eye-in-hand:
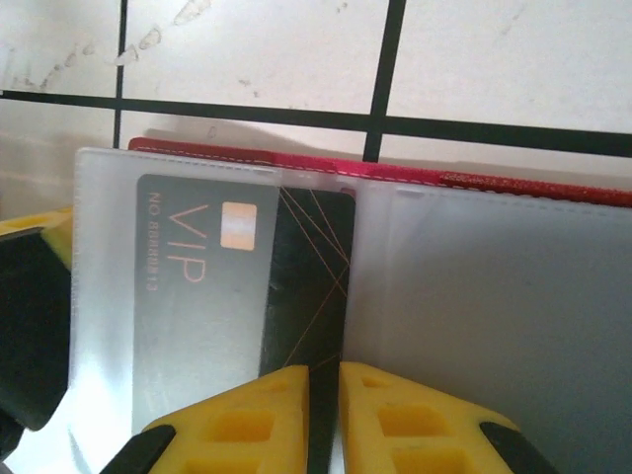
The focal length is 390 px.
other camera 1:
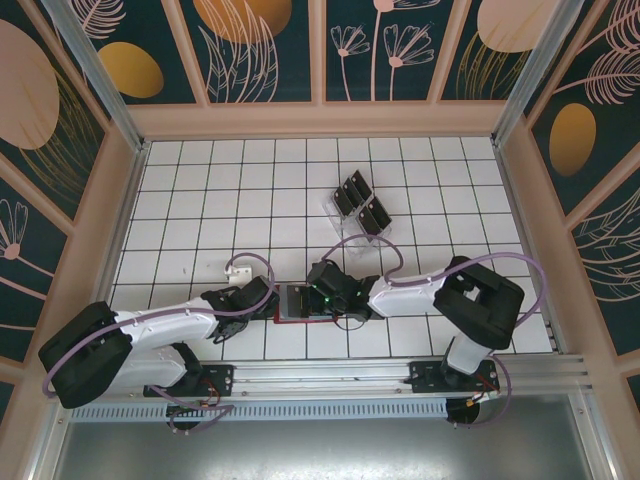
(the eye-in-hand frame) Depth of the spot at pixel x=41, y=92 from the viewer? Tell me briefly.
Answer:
Roughly 16.4 cm from the viewpoint.
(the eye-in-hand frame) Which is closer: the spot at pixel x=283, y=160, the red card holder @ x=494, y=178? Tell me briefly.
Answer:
The red card holder @ x=494, y=178, by the look of it.
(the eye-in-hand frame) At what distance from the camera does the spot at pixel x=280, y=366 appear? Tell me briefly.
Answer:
It's 9.5 cm away.
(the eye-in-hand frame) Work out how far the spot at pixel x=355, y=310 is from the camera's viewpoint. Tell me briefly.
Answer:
That's 8.8 cm.
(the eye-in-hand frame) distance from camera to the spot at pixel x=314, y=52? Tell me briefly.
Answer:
About 9.5 cm.
